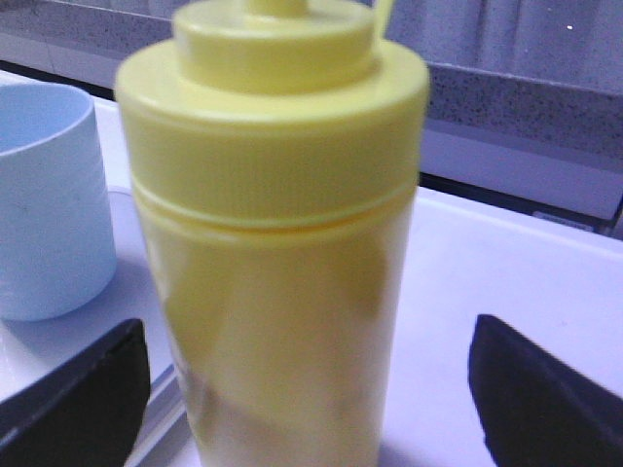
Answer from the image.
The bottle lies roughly 6.3 cm from the fingertips.
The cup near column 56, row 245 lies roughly 12.3 cm from the fingertips.
